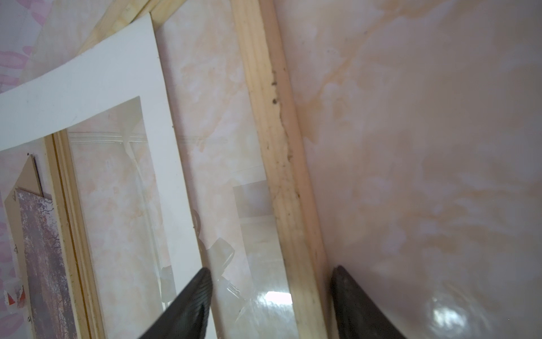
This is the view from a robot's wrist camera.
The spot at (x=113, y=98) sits 18.0 centimetres from the camera.
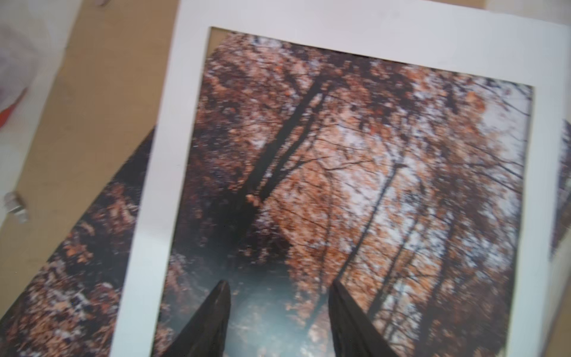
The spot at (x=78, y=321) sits 13.7 centimetres from the camera.
